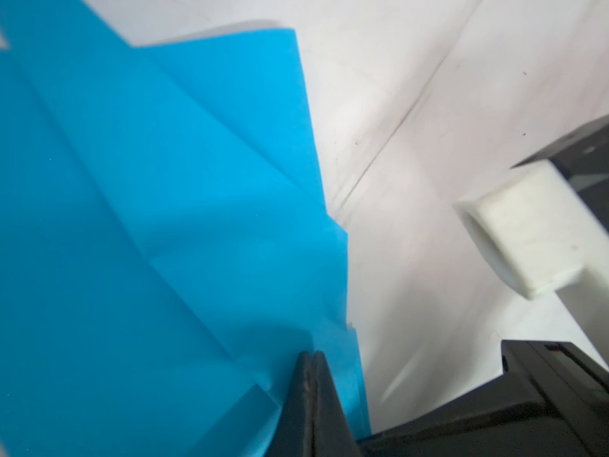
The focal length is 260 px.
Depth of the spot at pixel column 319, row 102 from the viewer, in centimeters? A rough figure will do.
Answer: The camera is 9 centimeters from the spot at pixel column 319, row 102.
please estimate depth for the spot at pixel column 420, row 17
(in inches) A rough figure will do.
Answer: 4 inches.
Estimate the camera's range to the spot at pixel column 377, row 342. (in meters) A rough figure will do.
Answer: It's about 0.11 meters away.
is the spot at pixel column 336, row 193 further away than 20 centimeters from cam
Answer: no
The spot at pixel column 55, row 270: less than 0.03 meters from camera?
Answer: no
